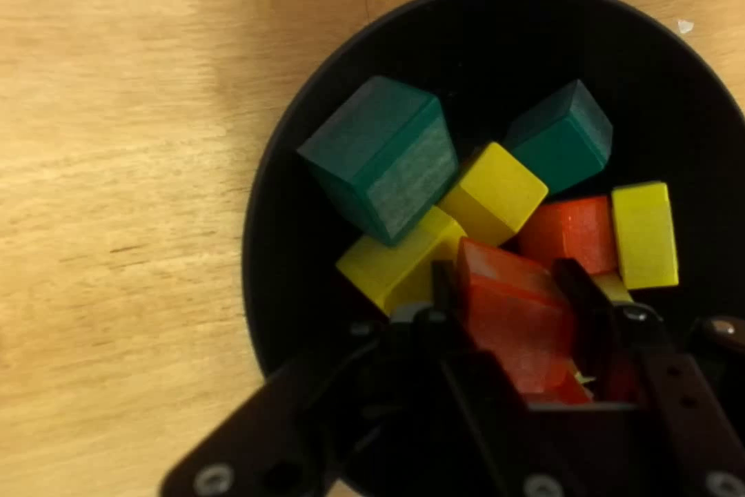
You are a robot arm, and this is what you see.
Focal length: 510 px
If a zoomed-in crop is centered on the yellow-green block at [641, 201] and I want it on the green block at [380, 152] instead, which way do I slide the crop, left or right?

Left.

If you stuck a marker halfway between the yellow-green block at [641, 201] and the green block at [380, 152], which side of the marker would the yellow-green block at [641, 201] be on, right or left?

Right.

